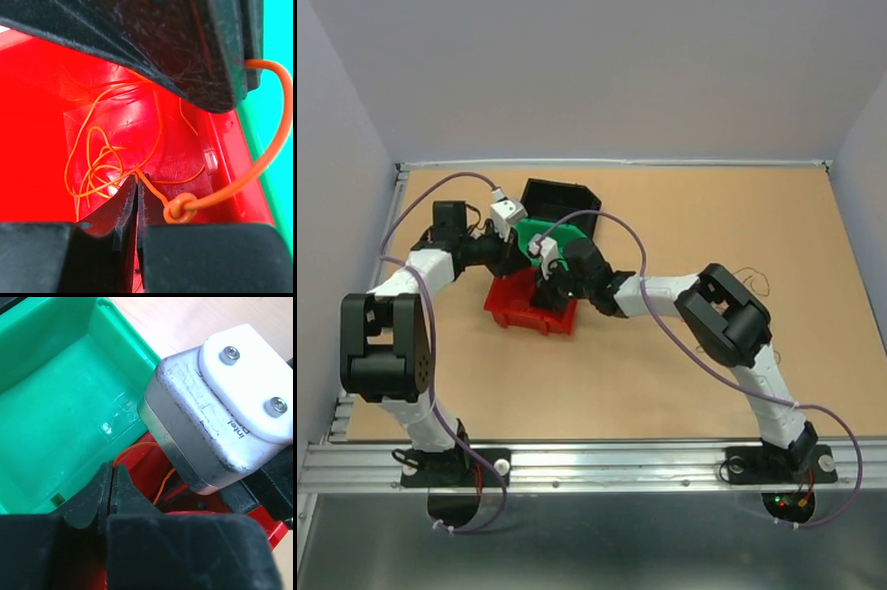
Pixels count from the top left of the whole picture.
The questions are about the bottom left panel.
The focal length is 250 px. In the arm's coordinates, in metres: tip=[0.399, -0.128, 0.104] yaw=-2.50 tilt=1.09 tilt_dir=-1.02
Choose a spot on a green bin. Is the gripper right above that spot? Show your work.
Green bin: at (31, 424)
Spot straight below the gripper: (102, 476)
Offset right in the image ≈ -0.064 m
Offset up in the image ≈ 0.046 m
Image right, in the arm's axes = (cos(yaw), sin(yaw)) = (cos(-2.50), sin(-2.50)) = (-0.801, -0.598)
Image up, in the arm's axes = (-sin(yaw), cos(yaw)) = (0.598, -0.801)
Move = offset right × image right + offset up × image up = -0.064 × (-0.801, -0.598) + 0.046 × (0.598, -0.801) = (0.079, 0.001) m
New position = tip + move = (0.399, -0.128) + (0.079, 0.001) = (0.478, -0.127) m
Length of the move = √(0.079² + 0.001²) = 0.079 m
Lined up (within 0.02 m)? 0.079 ≥ 0.02, so no
